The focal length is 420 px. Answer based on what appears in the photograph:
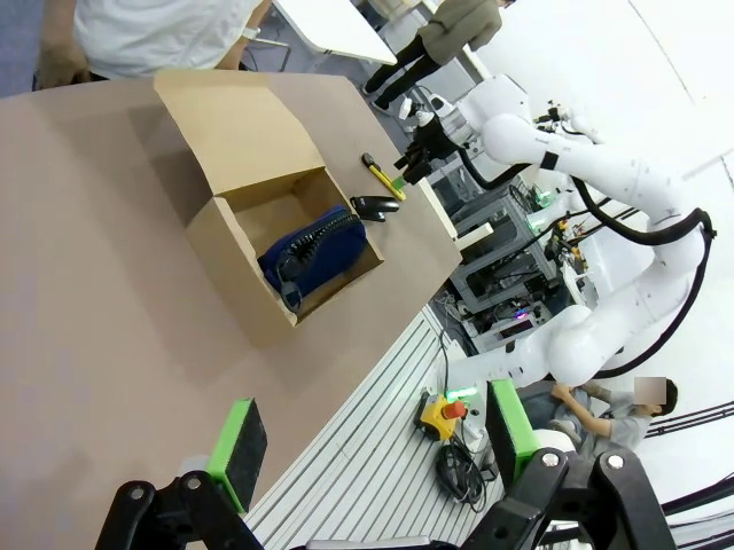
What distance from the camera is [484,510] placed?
36.11 inches

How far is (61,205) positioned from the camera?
380 millimetres

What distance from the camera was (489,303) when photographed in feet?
9.237

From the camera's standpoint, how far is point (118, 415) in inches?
13.83

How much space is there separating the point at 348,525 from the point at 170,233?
0.553 meters

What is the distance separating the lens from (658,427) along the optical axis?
7.319 feet

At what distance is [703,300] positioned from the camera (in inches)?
112.29

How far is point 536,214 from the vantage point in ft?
7.982

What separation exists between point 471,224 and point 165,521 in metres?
2.665

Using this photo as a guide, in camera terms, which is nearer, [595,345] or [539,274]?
[595,345]

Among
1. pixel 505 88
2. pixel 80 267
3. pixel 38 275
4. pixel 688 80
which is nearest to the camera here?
pixel 38 275

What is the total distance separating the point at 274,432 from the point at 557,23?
414.4 cm

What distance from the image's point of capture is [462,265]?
8.984 ft

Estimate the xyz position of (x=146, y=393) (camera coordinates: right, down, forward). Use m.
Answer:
(-0.232, 0.118, 0.384)

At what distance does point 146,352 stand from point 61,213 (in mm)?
189

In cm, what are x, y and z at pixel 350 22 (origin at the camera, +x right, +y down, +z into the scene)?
(-6.1, -92.9, 129.4)

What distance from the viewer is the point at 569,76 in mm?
3267

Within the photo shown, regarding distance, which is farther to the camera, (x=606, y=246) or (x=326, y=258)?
(x=606, y=246)

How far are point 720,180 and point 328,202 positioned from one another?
409.5cm

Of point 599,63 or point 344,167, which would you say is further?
point 599,63

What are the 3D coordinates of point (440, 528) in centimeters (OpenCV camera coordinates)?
(16.4, 55.2, 80.4)

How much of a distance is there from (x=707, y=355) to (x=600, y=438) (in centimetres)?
127.6

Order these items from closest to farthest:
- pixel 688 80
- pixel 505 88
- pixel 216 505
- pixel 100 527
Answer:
1. pixel 216 505
2. pixel 100 527
3. pixel 505 88
4. pixel 688 80
